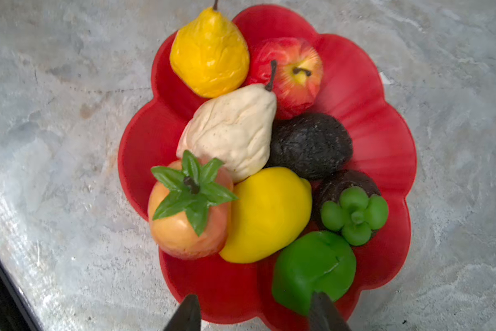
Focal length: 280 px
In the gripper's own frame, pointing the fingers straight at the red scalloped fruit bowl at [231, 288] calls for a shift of 1.5 cm to the left and 8.9 cm down.
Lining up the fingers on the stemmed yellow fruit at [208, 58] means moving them 2.9 cm to the left and 5.3 cm up.
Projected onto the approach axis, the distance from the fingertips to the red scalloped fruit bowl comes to 7.7 cm.
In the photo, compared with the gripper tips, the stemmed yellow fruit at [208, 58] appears higher.
